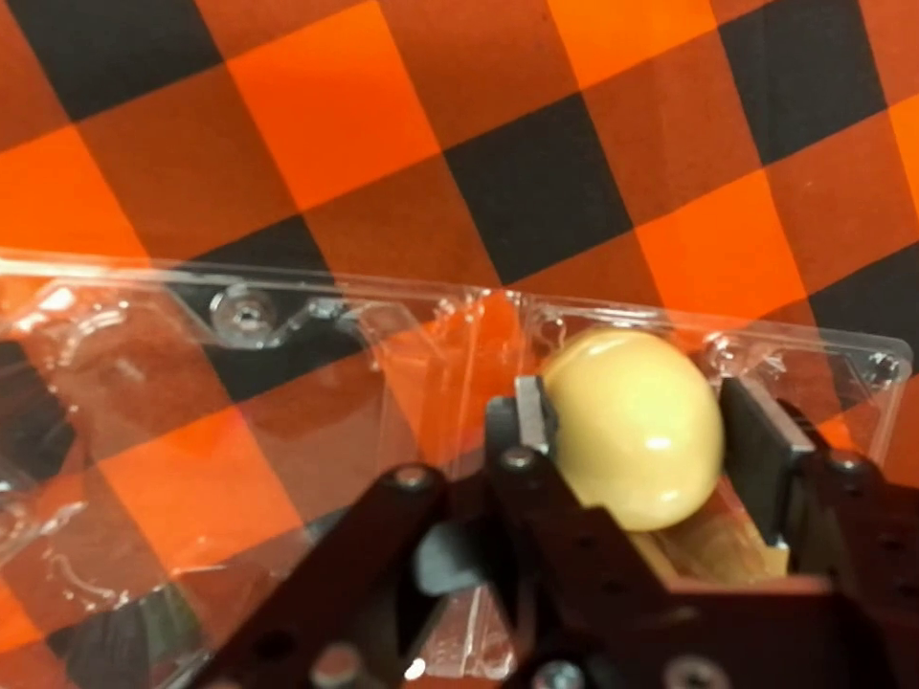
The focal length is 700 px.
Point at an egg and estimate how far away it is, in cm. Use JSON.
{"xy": [628, 388], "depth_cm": 15.5}
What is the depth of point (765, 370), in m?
0.211
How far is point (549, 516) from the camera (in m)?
0.103
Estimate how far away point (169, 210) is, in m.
0.181
